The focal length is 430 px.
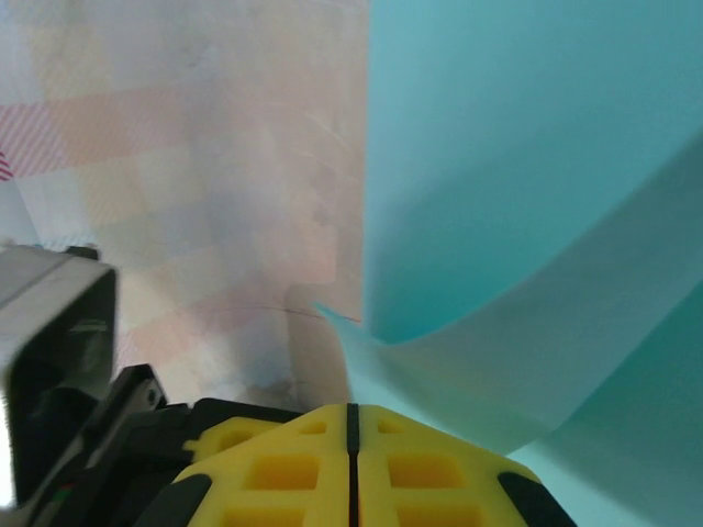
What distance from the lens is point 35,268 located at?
0.311 feet

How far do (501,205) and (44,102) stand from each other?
0.315 meters

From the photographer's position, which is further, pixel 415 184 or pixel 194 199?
pixel 194 199

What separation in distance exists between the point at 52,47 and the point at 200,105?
15.2 cm

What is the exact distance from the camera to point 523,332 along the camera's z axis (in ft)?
0.264

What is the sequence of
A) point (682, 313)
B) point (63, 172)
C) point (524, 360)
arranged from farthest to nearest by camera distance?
point (63, 172), point (524, 360), point (682, 313)

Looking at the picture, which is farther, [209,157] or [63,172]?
[63,172]

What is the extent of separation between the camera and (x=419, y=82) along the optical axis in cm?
7.7

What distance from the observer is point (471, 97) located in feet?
0.233

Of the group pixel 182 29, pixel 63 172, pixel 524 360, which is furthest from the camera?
pixel 63 172

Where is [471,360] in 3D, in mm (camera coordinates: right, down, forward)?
(27, 21, 93)

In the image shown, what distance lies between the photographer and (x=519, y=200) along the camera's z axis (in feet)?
0.235

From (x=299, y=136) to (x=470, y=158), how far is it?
0.155ft

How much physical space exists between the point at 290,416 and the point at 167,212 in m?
0.105

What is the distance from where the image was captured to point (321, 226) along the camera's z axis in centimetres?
11.3

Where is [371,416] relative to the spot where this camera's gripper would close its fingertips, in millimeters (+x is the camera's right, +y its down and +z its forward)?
(3, -6, -11)

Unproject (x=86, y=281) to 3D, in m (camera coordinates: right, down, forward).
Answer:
(-0.059, 0.004, 0.097)

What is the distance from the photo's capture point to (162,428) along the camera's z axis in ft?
0.429

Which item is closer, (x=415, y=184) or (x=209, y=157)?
(x=415, y=184)

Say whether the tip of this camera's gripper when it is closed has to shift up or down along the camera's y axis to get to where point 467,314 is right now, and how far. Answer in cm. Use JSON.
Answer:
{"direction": "up", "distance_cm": 2.5}

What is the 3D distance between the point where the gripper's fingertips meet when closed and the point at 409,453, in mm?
26

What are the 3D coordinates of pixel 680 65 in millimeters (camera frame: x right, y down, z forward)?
(40, -24, 51)

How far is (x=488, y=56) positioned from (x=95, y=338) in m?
0.107

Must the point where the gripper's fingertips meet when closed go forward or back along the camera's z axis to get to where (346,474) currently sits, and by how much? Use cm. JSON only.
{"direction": "back", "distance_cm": 3.1}

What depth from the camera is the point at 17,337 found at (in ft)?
0.259

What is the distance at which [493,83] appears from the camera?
6.8 cm

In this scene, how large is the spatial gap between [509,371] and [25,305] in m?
0.097
